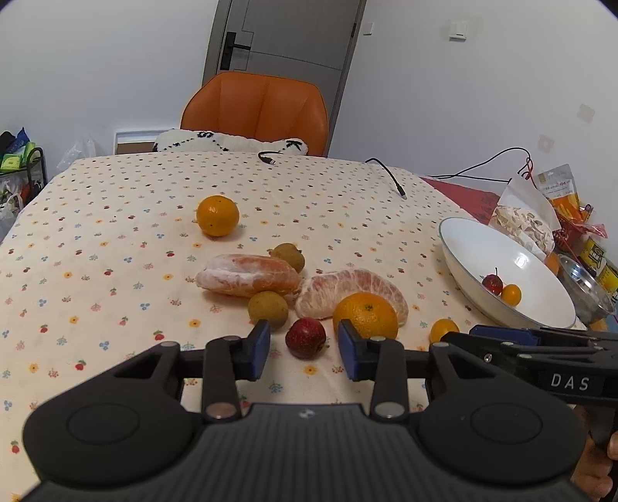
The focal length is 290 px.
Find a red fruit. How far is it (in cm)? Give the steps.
Position in the image: (305, 338)
Endpoints: (294, 356), (317, 320)
Size in the image = sqrt((317 - 294)^2 + (356 - 320)^2) = 43 px
Real size: about 2.6 cm
Depth = focal length * real size / size in the image = 290 * 2.6 / 43 = 17.5 cm
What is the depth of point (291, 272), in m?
0.19
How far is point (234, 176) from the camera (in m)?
0.39
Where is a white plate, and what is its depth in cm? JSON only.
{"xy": [475, 250], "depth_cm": 32.9}
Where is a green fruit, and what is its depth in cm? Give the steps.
Position in the image: (267, 306)
Endpoints: (248, 302), (287, 315)
Size in the image = sqrt((287 - 248)^2 + (315 - 302)^2) = 41 px
Real size: about 2.6 cm
Depth = focal length * real size / size in the image = 290 * 2.6 / 41 = 18.4 cm
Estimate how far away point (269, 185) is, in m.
0.38
